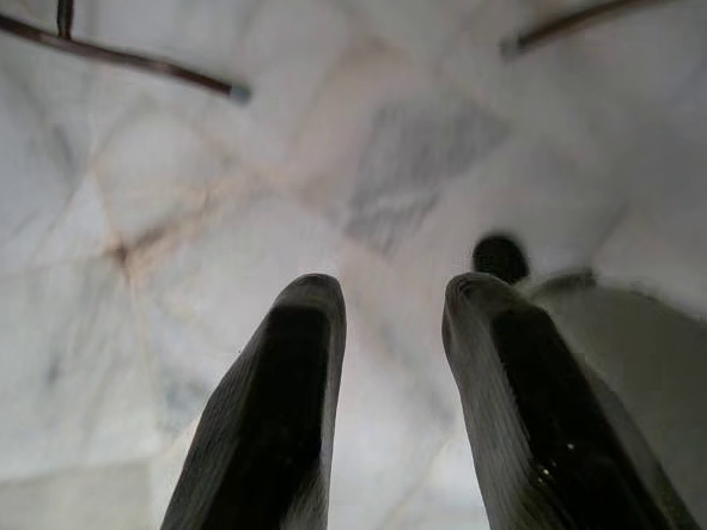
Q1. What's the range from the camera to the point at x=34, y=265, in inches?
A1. The camera is 31.5 inches from the point at x=34, y=265.

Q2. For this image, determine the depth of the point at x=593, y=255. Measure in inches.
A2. About 25.2 inches from the camera.

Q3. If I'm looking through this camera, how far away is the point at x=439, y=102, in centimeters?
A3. About 67.7 centimeters.

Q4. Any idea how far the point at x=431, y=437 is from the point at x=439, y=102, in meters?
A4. It's about 0.468 meters.

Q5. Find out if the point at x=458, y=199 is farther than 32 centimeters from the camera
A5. Yes

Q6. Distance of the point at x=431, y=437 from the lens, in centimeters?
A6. About 66.5 centimeters from the camera.

